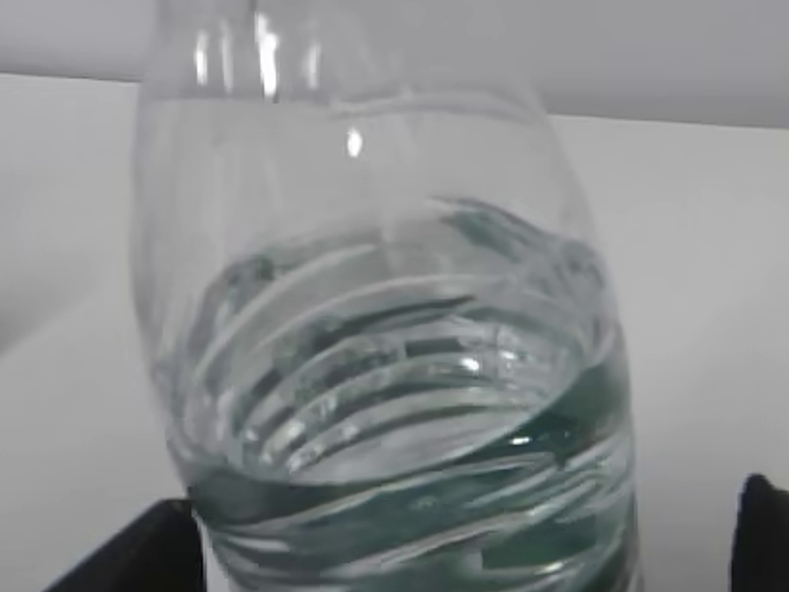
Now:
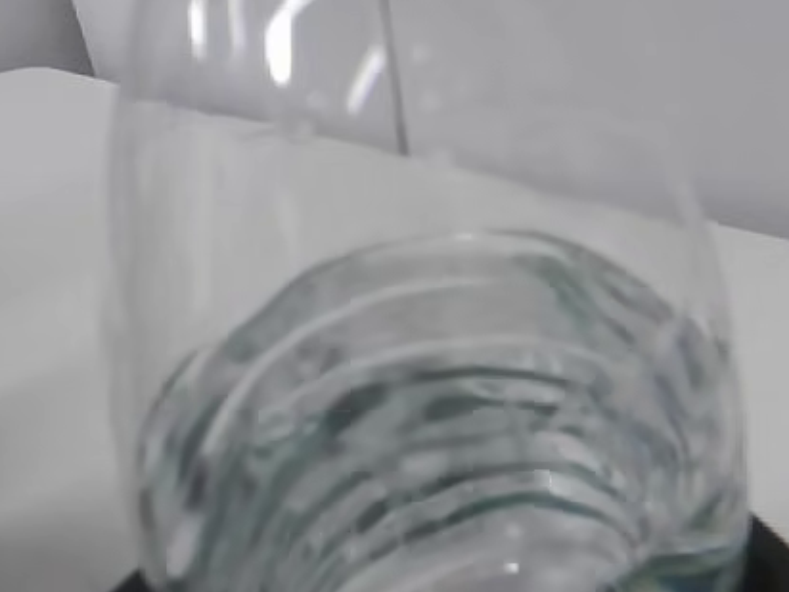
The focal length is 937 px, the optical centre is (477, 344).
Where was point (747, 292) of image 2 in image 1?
[603, 172]
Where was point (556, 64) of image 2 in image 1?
out of view
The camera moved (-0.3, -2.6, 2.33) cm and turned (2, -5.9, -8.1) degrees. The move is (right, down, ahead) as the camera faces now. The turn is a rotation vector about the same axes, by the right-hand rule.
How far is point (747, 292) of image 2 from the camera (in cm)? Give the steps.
In image 1: (603, 172)
Lens distortion: small
Without the rotation = (603, 172) rotated by (-2, 5.9, 8.1) degrees = (723, 229)
Parallax in y = 229 - 292 = -63 px
Pixels from centre = 229 - 344 = -115 px
Depth = (focal length * move down - pixels from centre * move ahead) / parallax = (937 * (-2.6) - (-115) * 2.33) / (-63) = (-2436.2 - (-267.95)) / (-63) = -2168.25 / (-63) = 34.4 cm
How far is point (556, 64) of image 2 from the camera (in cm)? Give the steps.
In image 1: out of view, so can't triangulate
Depth ≈ 41.4 cm
